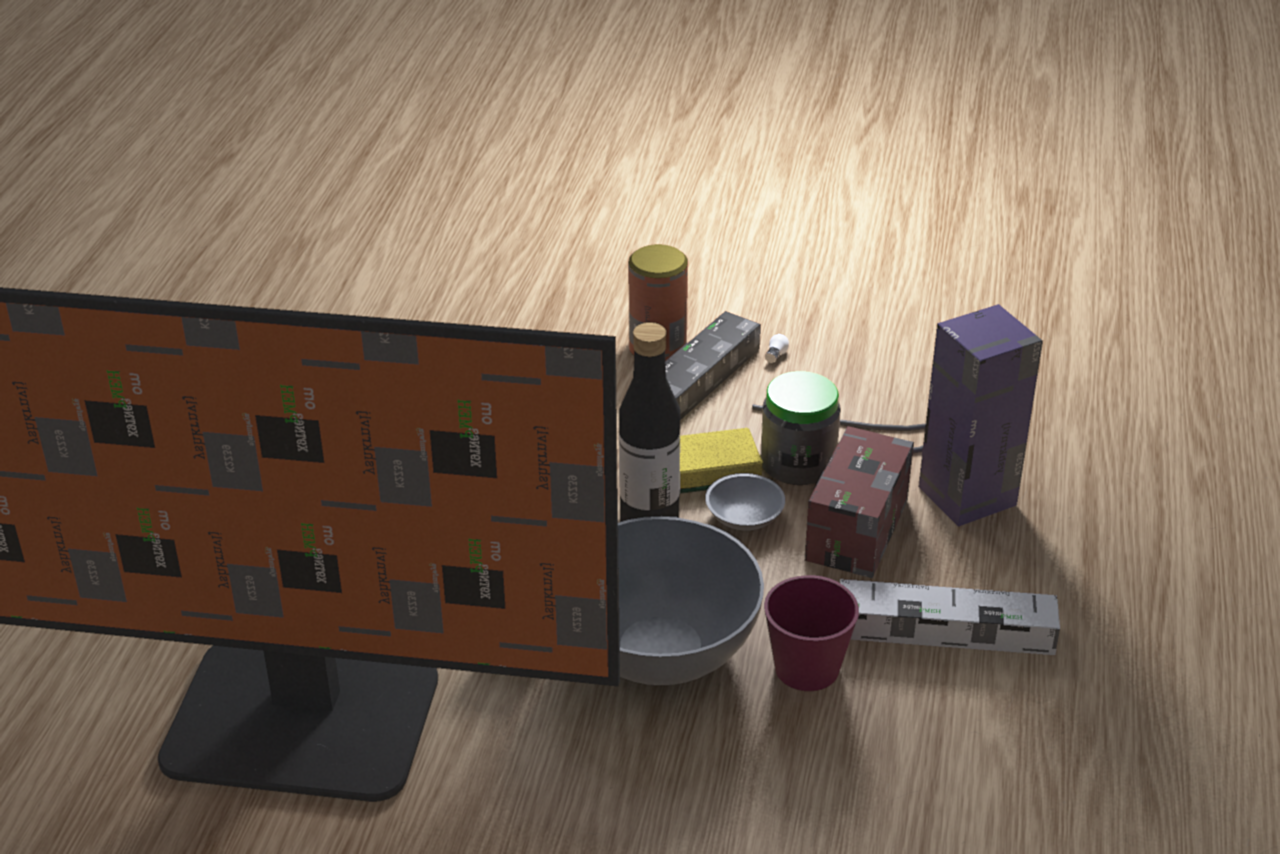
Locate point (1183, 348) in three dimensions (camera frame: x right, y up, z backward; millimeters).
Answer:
(617, 89, -2101)

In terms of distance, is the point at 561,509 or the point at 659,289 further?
the point at 659,289

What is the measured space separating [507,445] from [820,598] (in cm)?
40.8

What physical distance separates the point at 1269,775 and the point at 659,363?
650 mm

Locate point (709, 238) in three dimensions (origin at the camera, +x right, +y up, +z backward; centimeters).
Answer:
(8.6, 23.3, -229.1)

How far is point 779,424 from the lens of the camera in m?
1.864

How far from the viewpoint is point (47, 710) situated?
1.658 metres

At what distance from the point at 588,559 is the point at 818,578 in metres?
0.291

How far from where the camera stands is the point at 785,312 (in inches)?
85.06

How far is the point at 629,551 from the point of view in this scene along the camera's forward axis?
1752mm

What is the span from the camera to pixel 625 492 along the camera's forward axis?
1817mm

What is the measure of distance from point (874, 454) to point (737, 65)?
100.8 centimetres

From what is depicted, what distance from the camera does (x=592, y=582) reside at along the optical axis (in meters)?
1.490

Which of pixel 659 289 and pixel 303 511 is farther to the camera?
pixel 659 289

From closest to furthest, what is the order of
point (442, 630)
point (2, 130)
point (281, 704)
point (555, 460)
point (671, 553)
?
point (555, 460) < point (442, 630) < point (281, 704) < point (671, 553) < point (2, 130)

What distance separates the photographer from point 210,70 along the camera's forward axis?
2.657 m

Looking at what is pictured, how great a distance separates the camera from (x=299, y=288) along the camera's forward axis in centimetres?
220.4

